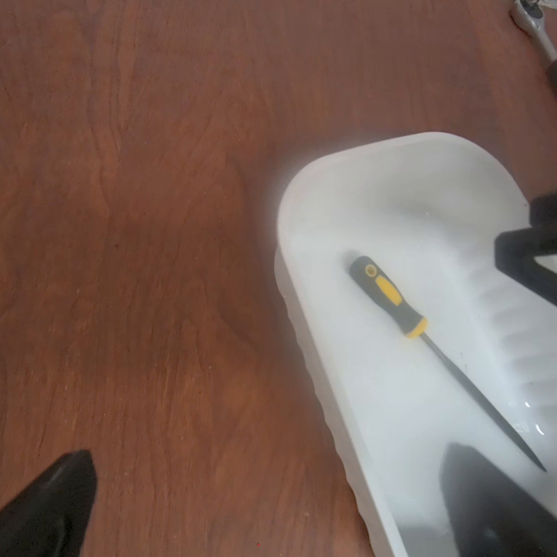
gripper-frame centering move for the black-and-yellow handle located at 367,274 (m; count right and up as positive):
[0.07, -0.05]
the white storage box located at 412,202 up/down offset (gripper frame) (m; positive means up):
-0.02
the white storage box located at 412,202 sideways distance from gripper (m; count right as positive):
0.11
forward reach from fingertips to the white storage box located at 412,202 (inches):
9
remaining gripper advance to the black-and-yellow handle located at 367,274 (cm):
17
